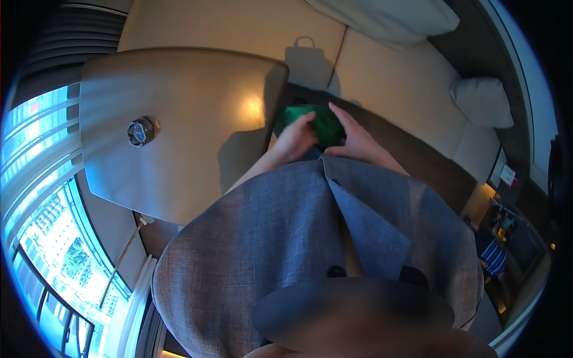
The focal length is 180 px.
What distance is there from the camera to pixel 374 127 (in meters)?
1.203

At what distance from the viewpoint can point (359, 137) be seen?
0.345 metres

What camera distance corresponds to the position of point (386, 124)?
1.200m

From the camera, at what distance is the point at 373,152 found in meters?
0.340

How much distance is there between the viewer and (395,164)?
33.1 cm

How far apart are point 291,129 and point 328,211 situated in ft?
0.704

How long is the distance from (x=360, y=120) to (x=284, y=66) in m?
0.984

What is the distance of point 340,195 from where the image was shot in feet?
0.586

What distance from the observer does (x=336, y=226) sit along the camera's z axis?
18.4 cm

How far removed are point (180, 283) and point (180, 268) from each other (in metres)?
0.016

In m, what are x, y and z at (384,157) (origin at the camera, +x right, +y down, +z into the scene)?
(0.212, -0.050, 0.337)

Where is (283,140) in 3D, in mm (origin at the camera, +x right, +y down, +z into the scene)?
(3, -81, 359)

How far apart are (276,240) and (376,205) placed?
0.113 m

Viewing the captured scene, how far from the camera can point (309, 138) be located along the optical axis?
1.271 feet

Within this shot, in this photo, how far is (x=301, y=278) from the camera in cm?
13.3

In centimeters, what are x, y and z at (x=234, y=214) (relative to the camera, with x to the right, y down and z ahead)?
(-5.6, 3.9, 21.0)
